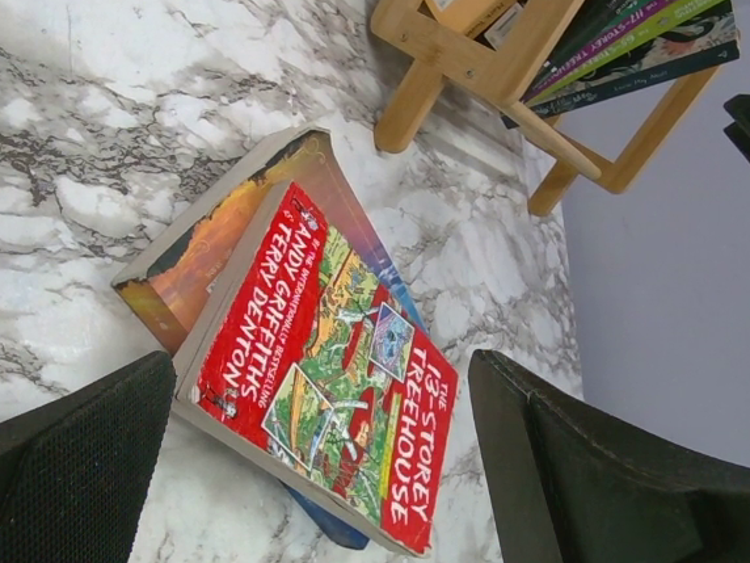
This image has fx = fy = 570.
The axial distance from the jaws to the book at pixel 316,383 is 0.069 metres.
